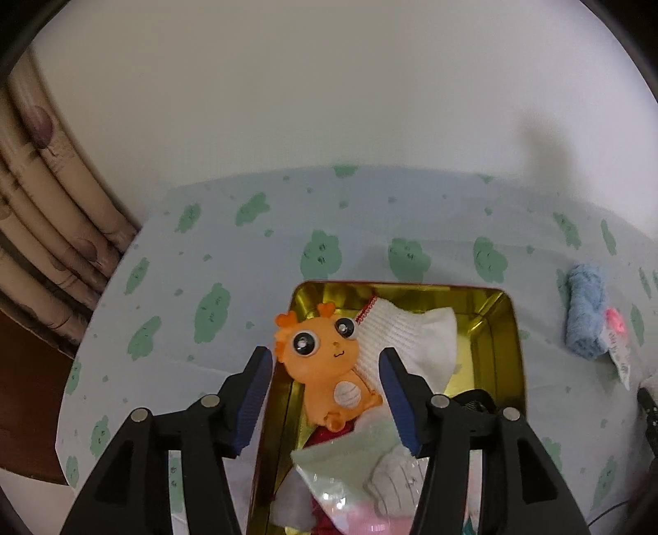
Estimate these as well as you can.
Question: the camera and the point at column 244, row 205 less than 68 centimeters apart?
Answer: yep

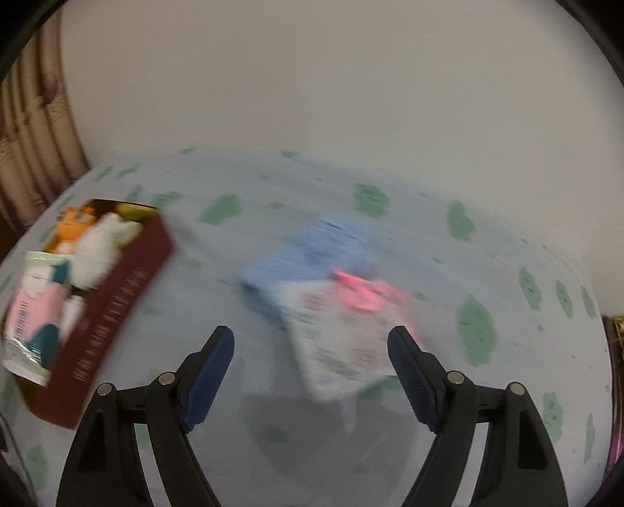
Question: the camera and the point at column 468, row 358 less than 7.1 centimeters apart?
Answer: nope

